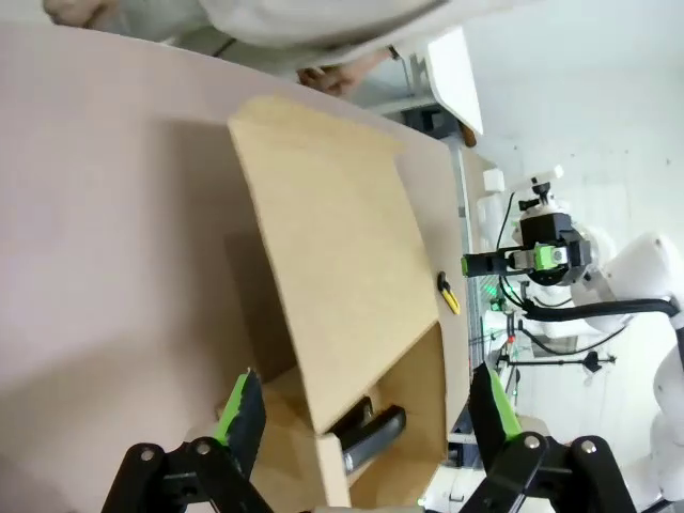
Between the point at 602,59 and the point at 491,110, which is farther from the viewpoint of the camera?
the point at 491,110

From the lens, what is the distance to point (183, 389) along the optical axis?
229 millimetres

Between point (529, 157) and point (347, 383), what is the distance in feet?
9.732

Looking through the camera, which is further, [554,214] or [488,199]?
[488,199]

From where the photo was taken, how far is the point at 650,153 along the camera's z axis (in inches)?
85.59

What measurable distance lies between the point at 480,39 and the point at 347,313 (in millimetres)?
2485

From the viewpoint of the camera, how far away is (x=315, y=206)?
0.244 metres

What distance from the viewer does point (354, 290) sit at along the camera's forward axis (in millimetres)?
264

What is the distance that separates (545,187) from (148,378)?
483 mm

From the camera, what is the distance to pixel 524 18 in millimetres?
1774

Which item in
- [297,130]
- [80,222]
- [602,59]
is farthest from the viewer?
[602,59]

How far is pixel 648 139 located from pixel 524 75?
3.608ft

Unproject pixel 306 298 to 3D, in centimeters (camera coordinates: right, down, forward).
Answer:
(-2.1, 2.0, 21.6)

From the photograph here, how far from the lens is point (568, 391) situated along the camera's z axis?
2896mm

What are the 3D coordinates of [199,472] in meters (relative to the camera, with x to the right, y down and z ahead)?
(-0.037, 0.055, 0.086)

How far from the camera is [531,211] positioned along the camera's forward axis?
47.0cm

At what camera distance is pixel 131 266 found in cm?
20.6

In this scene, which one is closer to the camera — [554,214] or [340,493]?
[340,493]

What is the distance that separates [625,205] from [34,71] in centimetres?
323.0

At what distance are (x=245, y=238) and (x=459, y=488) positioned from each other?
0.738 metres

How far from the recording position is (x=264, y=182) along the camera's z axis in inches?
8.05

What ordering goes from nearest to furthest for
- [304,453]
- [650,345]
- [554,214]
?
[304,453]
[554,214]
[650,345]

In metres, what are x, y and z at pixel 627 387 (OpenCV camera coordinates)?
(2.473, 1.085, 2.590)
